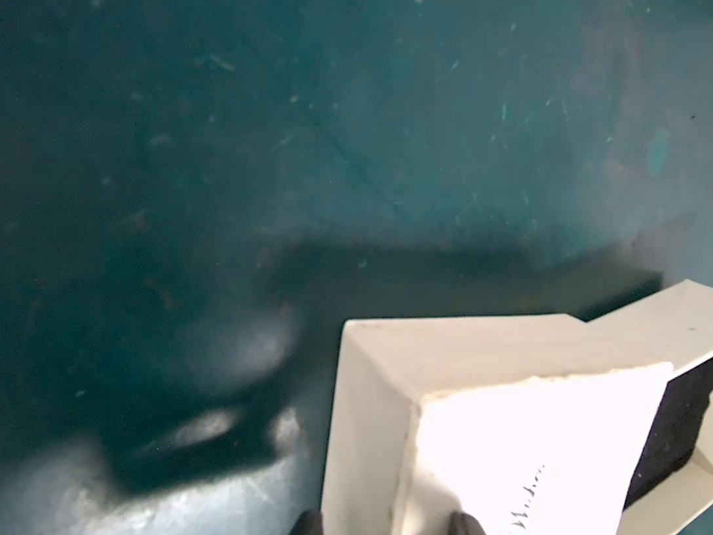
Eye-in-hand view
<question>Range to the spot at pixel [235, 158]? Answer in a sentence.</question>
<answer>I'd say 8.6 centimeters.</answer>
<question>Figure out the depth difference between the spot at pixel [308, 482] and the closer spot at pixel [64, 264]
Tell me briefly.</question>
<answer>3.0 centimeters.</answer>
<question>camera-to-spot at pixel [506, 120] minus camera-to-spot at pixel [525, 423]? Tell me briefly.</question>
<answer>2.2 centimeters, approximately.</answer>
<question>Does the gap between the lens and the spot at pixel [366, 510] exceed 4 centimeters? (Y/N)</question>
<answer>Y</answer>
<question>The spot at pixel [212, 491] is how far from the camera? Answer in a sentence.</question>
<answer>The camera is 9.9 centimeters from the spot at pixel [212, 491].</answer>
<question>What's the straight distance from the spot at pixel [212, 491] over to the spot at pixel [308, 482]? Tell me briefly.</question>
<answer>Around 2.3 centimeters, point to point.</answer>
